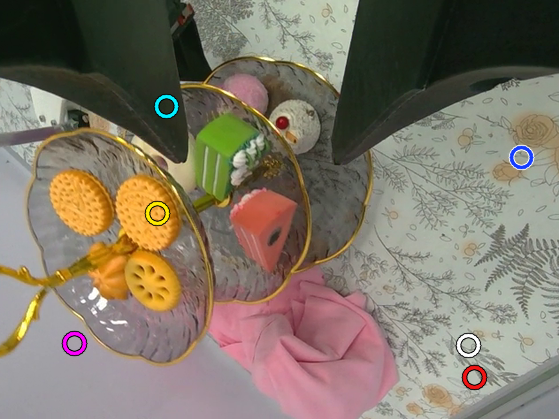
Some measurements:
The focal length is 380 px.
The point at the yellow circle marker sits 21.5 cm from the camera.
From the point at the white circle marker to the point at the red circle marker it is 3.9 cm.
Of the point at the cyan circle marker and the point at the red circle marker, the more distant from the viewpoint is the point at the red circle marker.
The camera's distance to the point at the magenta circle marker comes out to 49.5 cm.
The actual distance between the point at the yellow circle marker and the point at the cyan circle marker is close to 11.4 cm.
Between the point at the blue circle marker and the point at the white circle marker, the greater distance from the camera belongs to the point at the white circle marker.
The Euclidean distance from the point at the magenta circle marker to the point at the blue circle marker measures 55.6 cm.
